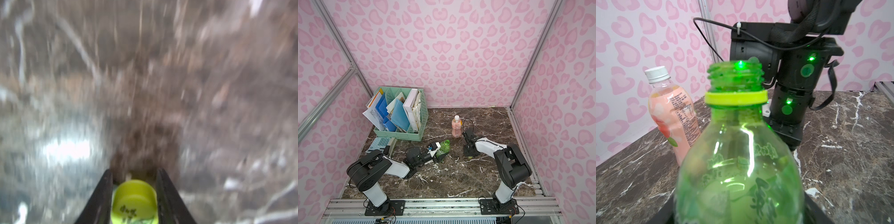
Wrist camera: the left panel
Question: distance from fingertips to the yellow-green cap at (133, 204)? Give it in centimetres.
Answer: Roughly 1.4 centimetres.

